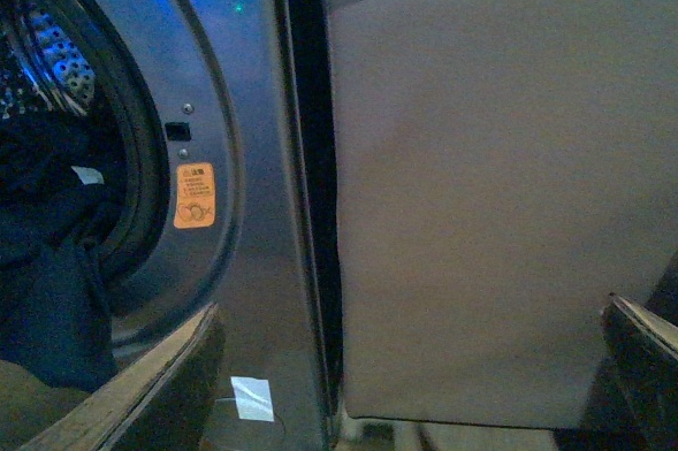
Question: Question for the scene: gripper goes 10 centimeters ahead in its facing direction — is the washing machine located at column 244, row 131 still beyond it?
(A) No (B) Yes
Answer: (B)

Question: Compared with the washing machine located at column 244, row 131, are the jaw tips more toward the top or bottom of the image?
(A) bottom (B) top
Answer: (A)

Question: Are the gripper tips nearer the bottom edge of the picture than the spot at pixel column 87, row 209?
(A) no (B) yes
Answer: (B)

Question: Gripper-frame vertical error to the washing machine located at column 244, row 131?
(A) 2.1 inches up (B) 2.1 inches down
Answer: (B)

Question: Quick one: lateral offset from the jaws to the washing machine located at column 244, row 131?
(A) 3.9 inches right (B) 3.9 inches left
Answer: (B)

